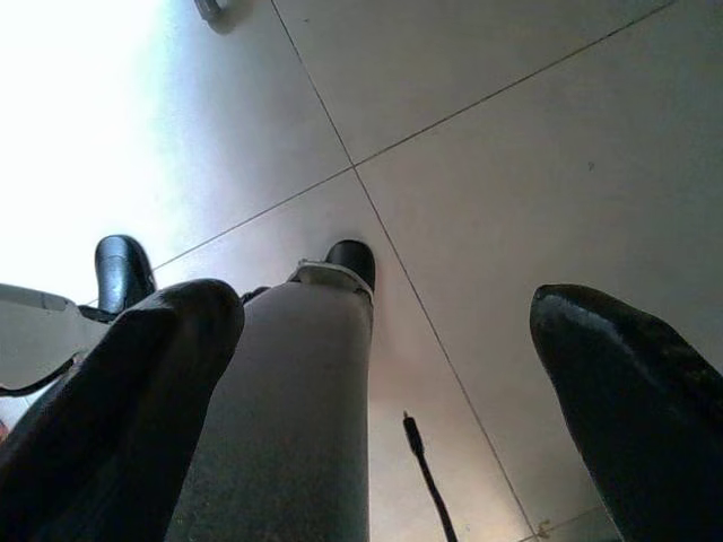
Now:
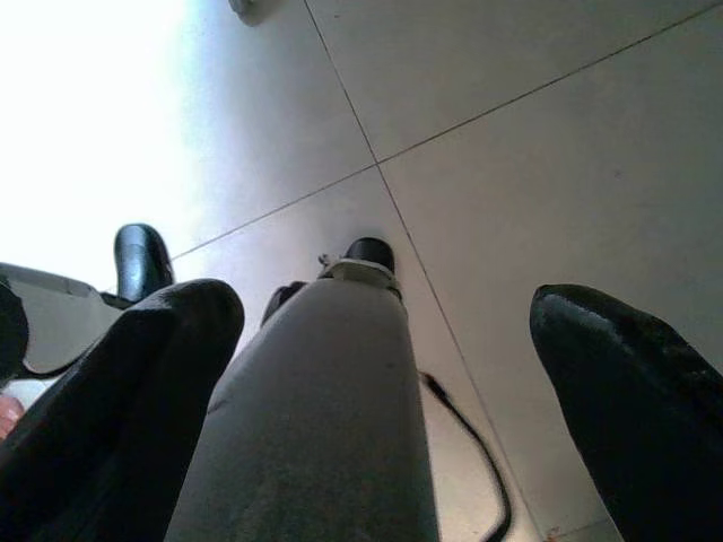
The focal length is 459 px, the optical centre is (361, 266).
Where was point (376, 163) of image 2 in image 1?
[352, 165]
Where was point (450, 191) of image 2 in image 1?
[426, 190]
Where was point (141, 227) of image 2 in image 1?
[122, 238]
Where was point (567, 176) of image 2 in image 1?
[542, 171]
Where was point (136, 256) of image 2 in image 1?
[117, 268]
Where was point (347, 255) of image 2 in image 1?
[326, 258]
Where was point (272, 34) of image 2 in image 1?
[244, 41]
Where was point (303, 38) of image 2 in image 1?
[274, 44]
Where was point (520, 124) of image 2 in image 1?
[493, 122]
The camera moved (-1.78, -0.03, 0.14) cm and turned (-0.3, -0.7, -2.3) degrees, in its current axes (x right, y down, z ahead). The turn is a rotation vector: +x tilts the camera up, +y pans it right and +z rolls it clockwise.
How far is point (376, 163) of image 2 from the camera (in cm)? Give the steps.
In image 1: (352, 165)
Lens distortion: small
With the camera's turn undone = (352, 165) rotated by (0.3, 0.7, 2.3) degrees = (362, 162)
Parallax in x = 362 − 376 = -14 px
Pixels from centre = 362 − 361 = 1 px
Depth = (focal length × move right − pixels from centre × move ahead) ÷ parallax = (459 × (-1.78) − 1 × 0.14) ÷ (-14) = (-817.02 − 0.14) ÷ (-14) = -817.16 ÷ (-14) = 58.4 cm
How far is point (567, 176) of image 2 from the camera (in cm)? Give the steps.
In image 1: (542, 171)
Lens distortion: small
With the camera's turn undone = (542, 171) rotated by (0.3, 0.7, 2.3) degrees = (552, 176)
Parallax in x = 552 − 567 = -15 px
Pixels from centre = 552 − 361 = 191 px
Depth = (focal length × move right − pixels from centre × move ahead) ÷ parallax = (459 × (-1.78) − 191 × 0.14) ÷ (-15) = (-817.02 − 26.74) ÷ (-15) = -843.76 ÷ (-15) = 56.3 cm
